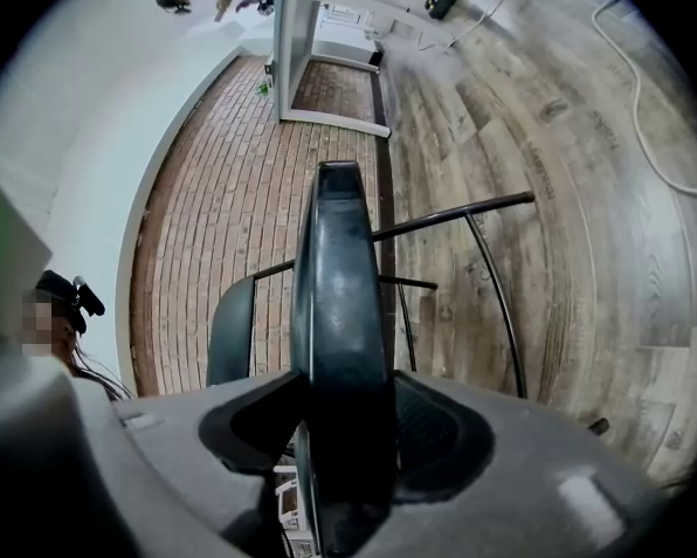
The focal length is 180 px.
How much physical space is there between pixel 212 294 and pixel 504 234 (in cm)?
111.1

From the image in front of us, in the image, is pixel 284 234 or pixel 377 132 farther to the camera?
pixel 377 132

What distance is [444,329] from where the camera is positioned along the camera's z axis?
57.1 cm

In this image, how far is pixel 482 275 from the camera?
0.45 metres

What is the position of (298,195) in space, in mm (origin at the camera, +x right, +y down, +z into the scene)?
(-256, -433, 866)

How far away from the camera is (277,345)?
760 millimetres

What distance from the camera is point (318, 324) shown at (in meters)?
0.10

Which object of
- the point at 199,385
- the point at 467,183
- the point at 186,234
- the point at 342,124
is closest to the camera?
the point at 467,183

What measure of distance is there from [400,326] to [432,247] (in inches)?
16.49

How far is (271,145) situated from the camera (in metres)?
0.86

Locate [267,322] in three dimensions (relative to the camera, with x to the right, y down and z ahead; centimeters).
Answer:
(-37.2, 19.7, 76.1)

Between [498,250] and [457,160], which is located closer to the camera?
[498,250]

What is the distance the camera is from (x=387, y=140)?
3.460 ft

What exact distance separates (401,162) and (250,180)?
0.83 meters

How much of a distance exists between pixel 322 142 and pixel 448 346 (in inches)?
48.91

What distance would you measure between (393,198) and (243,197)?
824 mm

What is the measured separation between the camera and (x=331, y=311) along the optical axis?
9.6cm

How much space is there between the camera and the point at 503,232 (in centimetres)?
38.0

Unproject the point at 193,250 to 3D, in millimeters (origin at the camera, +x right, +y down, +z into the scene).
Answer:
(-756, -145, 705)

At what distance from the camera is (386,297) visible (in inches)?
35.91

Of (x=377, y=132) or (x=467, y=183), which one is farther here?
(x=377, y=132)

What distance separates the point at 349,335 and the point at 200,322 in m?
0.93

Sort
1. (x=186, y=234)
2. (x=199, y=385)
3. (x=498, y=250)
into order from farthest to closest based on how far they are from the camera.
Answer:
1. (x=186, y=234)
2. (x=199, y=385)
3. (x=498, y=250)
